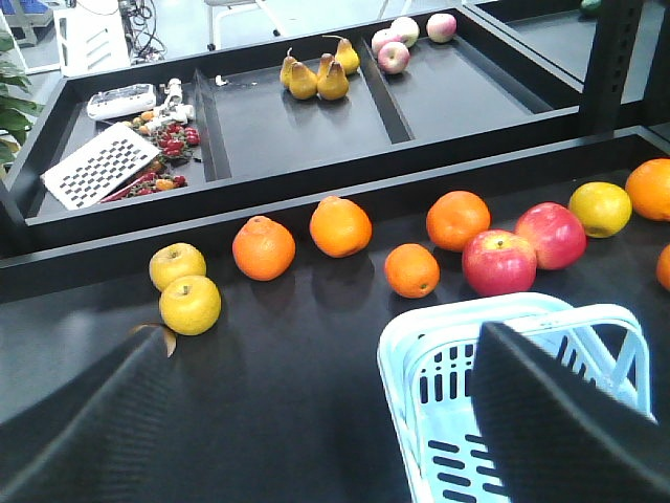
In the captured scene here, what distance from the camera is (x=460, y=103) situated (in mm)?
1176

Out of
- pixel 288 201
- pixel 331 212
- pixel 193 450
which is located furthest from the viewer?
pixel 288 201

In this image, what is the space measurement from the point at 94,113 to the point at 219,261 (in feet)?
2.143

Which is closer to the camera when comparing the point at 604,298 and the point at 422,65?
the point at 604,298

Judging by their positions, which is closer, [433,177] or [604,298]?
[604,298]

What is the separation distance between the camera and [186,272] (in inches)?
29.48

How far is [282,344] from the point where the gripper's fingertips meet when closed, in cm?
59.0

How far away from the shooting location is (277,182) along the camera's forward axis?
91.0 centimetres

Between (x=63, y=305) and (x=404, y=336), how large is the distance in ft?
1.859

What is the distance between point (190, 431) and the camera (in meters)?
0.606

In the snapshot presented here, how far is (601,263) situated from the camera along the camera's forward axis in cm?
74.1

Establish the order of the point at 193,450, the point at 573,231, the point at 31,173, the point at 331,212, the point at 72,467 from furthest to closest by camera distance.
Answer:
the point at 31,173 > the point at 331,212 > the point at 573,231 > the point at 193,450 > the point at 72,467

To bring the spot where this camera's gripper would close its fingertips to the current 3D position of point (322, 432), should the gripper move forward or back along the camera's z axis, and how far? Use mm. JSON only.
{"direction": "forward", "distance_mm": 468}

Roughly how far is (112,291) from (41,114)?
63.0 centimetres

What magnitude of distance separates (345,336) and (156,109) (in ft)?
2.709

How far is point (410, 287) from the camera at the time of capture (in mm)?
697

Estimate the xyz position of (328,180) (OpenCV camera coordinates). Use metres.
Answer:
(0.010, -0.087, 0.928)

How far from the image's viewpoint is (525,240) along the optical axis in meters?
0.687

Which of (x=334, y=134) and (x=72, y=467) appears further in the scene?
(x=334, y=134)

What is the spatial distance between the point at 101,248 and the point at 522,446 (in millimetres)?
805

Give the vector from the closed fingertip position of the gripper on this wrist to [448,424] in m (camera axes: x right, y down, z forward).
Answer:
(0.139, 0.186, 0.459)

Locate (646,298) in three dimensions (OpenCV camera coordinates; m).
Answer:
(0.420, 0.089, 0.682)

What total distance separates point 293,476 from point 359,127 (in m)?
0.774

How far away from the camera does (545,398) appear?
0.084m

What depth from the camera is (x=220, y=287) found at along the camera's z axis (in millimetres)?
794

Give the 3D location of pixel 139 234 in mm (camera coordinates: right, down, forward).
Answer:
(-285, 8, 813)

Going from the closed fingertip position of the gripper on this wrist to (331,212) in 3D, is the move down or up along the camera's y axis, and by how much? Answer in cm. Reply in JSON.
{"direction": "up", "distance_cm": 5.6}
